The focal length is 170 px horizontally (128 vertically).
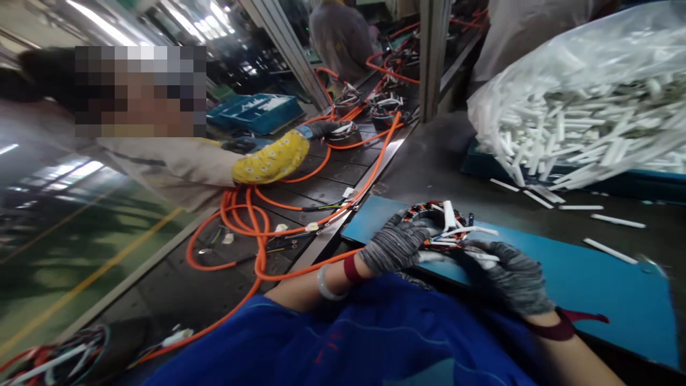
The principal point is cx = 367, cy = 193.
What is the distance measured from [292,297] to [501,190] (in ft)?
1.686

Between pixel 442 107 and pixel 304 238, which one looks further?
pixel 442 107

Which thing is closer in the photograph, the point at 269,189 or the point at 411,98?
the point at 269,189

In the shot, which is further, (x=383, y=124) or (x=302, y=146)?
(x=383, y=124)

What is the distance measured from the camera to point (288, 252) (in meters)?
0.432

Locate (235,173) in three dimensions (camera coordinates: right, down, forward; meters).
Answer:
(-0.375, -0.076, 0.477)

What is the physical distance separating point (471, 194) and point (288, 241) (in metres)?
0.499

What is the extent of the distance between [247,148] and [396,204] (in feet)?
2.455

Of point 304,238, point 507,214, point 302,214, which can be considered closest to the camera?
point 507,214

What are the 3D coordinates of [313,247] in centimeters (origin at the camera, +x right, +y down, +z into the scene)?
(-13.4, 17.7, 42.0)

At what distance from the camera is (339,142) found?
57.9 centimetres

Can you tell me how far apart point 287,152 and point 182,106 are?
433 mm

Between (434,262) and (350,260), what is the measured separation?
17.0 centimetres

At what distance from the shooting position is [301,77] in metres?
0.710

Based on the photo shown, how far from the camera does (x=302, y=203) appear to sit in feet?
1.687

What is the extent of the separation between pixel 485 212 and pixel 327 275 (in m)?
0.357

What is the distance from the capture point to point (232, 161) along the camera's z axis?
1.545ft

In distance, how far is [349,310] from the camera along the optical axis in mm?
247

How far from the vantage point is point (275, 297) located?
279 millimetres

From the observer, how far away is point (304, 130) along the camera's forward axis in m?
0.503

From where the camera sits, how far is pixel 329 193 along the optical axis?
0.520 meters

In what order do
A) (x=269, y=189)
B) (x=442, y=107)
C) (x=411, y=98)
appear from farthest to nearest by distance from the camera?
1. (x=442, y=107)
2. (x=411, y=98)
3. (x=269, y=189)

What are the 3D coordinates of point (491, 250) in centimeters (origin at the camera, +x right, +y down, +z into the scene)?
(18.4, 11.1, 24.8)
